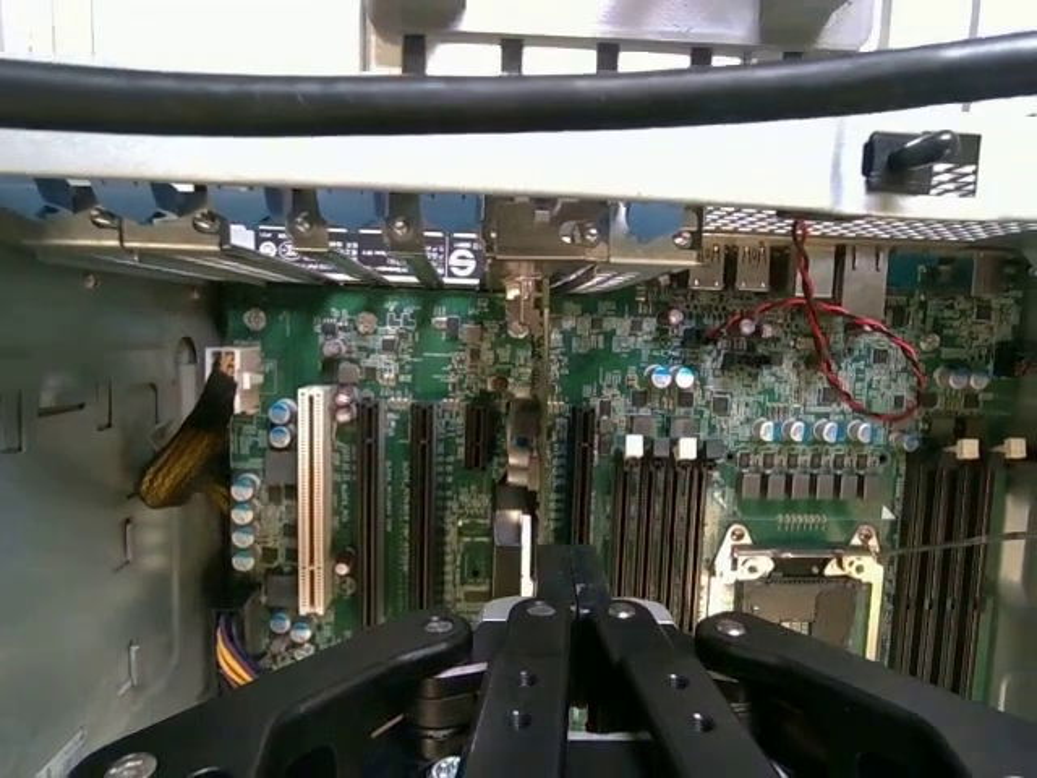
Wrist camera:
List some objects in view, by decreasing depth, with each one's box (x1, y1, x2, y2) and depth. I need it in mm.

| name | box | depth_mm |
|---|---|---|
| black memory slot | [954, 465, 996, 697] | 268 |
| black memory slot | [890, 454, 930, 673] | 265 |
| green motherboard | [227, 253, 1022, 674] | 257 |
| black memory slot | [664, 464, 708, 632] | 255 |
| black memory slot | [609, 452, 634, 596] | 253 |
| black memory slot | [408, 404, 437, 609] | 250 |
| black memory slot | [569, 407, 596, 545] | 247 |
| blue capacitor | [269, 611, 292, 635] | 246 |
| black memory slot | [642, 457, 674, 601] | 245 |
| black memory slot | [355, 400, 386, 627] | 244 |
| blue capacitor | [230, 525, 254, 549] | 241 |
| blue capacitor | [267, 425, 293, 449] | 240 |
| blue capacitor | [230, 473, 261, 502] | 240 |
| blue capacitor | [267, 399, 297, 425] | 240 |
| white PCI slot | [297, 386, 334, 616] | 235 |

